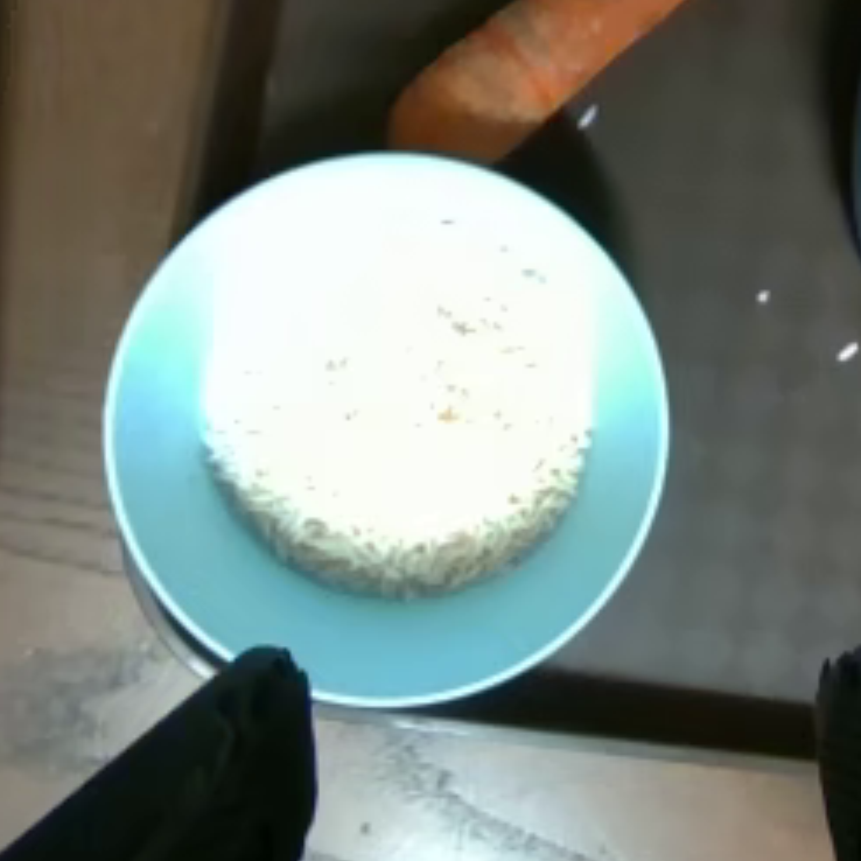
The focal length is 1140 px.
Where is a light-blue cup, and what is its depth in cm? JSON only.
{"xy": [414, 652], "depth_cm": 26.2}
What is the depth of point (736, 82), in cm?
29.8
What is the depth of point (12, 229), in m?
0.276
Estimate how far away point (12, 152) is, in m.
0.275
